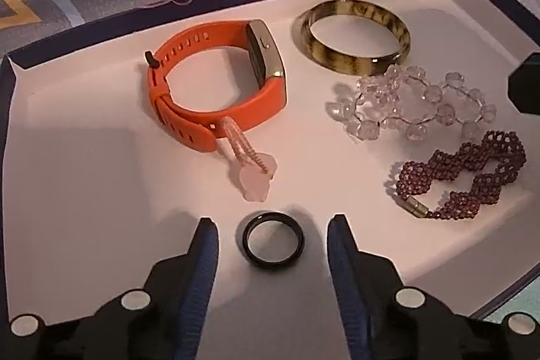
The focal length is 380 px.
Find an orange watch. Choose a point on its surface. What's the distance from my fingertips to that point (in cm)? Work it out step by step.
Where the fingertips would meet: pixel (270, 230), depth ≈ 13.1 cm
Orange watch: pixel (197, 129), depth ≈ 14.7 cm
Forward = object depth - fingertip depth = 14.7 - 13.1 = 1.6 cm
Right of the fingertips ≈ -2.9 cm
Down from the fingertips ≈ -3.5 cm
Distance = √(forward² + right² + down²) = √(1.6² + (-2.9)² + (-3.5)²) = 4.8 cm
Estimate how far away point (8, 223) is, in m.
0.120
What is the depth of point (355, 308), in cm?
7.9
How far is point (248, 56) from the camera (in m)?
0.191
